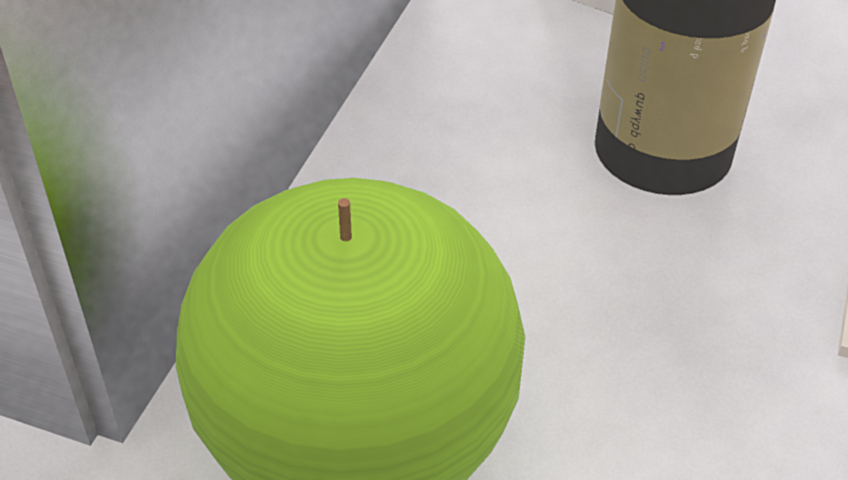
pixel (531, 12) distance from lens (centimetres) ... 43
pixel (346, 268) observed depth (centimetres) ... 24
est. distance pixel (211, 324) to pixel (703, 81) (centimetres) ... 16
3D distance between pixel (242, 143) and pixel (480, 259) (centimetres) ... 9
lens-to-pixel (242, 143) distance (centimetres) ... 32
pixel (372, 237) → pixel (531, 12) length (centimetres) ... 20
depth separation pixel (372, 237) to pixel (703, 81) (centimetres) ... 8
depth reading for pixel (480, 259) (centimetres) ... 26
